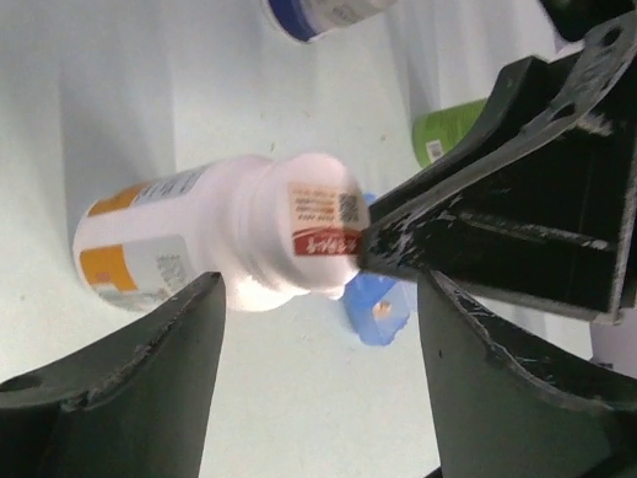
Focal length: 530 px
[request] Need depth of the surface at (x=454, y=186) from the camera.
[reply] 158 mm
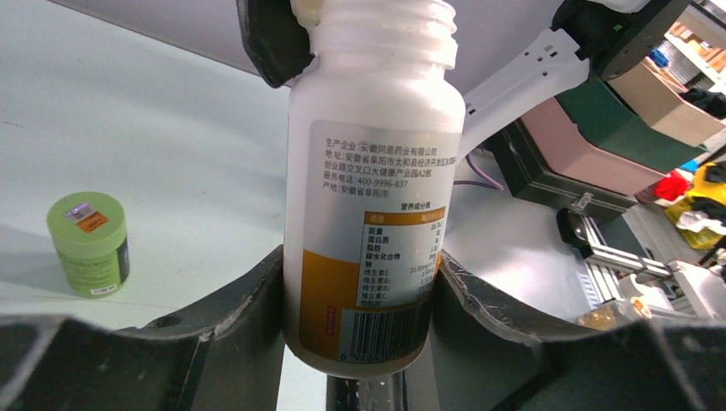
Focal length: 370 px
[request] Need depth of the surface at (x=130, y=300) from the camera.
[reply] 359 mm
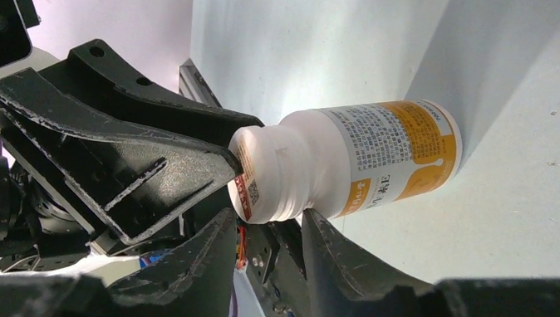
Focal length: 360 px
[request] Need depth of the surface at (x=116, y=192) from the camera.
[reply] 175 mm
